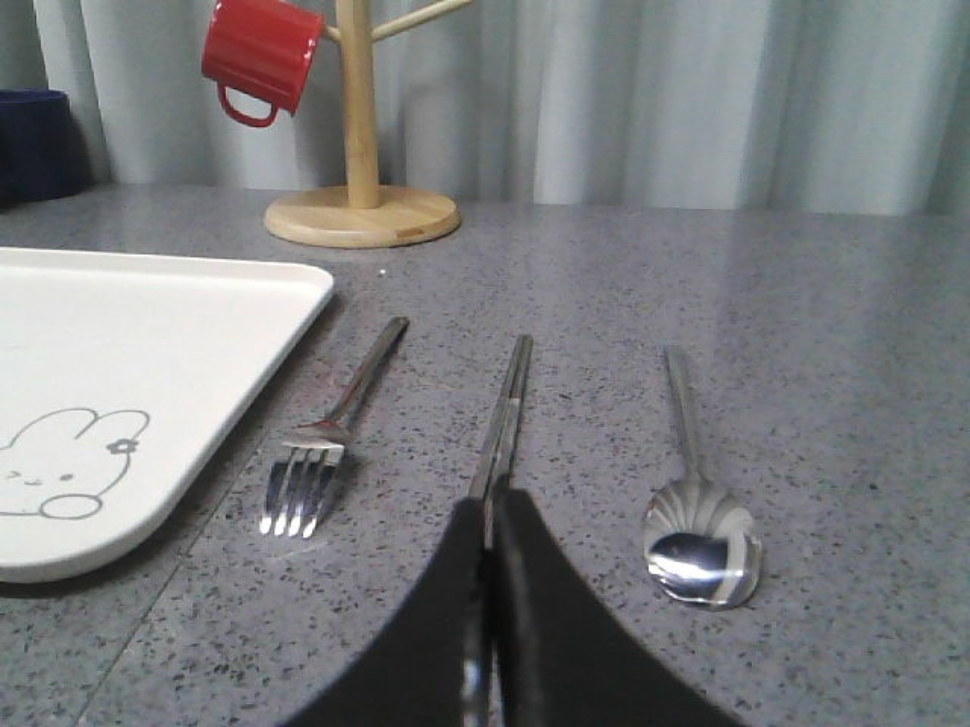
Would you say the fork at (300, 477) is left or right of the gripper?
left
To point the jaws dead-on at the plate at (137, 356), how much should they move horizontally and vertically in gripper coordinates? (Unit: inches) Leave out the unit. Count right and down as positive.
(-6.7, 2.4)
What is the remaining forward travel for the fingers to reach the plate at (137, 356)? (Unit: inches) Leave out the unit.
9.4
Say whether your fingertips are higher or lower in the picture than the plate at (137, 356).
lower
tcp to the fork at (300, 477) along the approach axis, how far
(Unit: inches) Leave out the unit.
5.4
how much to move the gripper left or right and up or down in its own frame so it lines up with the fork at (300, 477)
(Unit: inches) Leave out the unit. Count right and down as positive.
(-2.7, 2.7)
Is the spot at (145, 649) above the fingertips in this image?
no
